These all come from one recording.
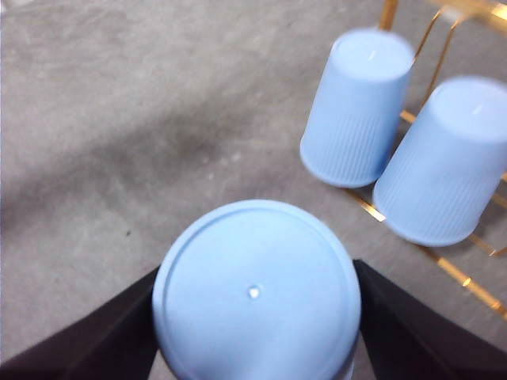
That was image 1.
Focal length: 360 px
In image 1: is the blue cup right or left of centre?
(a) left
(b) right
b
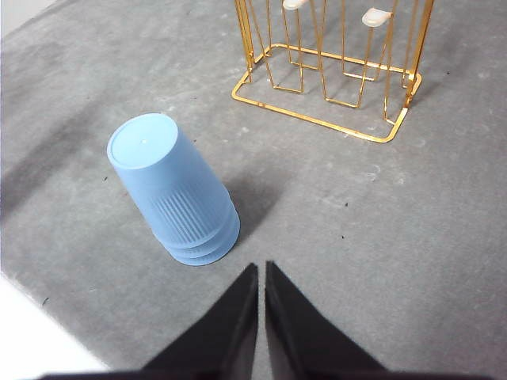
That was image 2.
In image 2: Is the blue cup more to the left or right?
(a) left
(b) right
a
